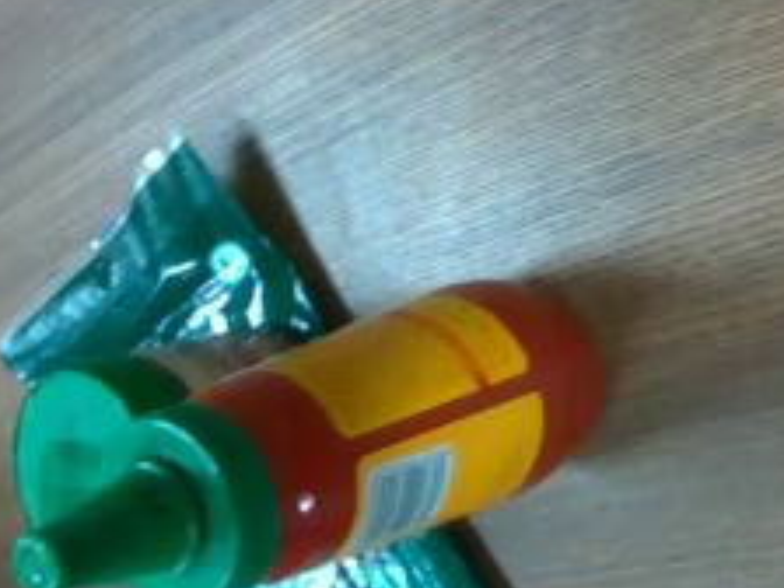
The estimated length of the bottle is 17.8 cm.
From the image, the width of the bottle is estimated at 4.6 cm.
